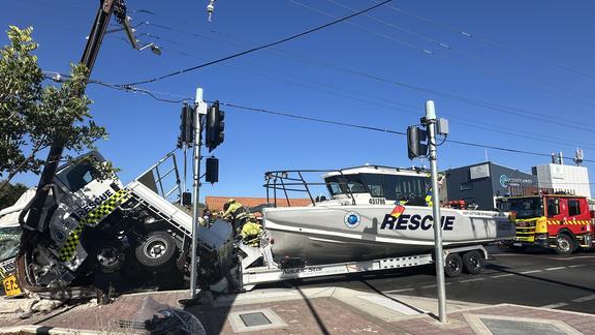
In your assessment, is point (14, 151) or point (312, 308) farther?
point (312, 308)

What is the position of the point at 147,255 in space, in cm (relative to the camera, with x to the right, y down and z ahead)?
(-332, 196, 977)

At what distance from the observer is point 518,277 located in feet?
39.1

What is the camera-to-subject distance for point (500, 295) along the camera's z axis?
30.9 ft

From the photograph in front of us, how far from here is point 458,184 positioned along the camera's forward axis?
4278cm

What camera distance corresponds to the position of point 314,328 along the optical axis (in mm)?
6445

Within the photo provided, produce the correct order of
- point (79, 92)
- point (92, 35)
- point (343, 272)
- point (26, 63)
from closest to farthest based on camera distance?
point (26, 63), point (79, 92), point (92, 35), point (343, 272)

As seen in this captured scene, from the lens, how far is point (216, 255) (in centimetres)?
960

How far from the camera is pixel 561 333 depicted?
6.10 meters

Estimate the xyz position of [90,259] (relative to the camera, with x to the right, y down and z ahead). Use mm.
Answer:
(-4457, 1972, 9528)

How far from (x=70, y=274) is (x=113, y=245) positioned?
1171 millimetres

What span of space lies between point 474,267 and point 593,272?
13.2 feet

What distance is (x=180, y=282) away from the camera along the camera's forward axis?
432 inches

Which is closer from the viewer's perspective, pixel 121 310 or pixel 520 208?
pixel 121 310

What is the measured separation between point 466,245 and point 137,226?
8684 mm

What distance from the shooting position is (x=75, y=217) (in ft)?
29.8

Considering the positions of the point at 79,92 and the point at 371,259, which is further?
the point at 371,259

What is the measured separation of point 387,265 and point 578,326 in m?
4.82

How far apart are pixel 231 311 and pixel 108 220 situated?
4.11 metres

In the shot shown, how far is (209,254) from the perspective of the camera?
965 centimetres

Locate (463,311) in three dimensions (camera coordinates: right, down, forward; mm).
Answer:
(2799, 2432, 7315)

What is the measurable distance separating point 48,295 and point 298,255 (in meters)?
5.05

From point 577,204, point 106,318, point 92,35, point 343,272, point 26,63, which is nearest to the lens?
point 26,63
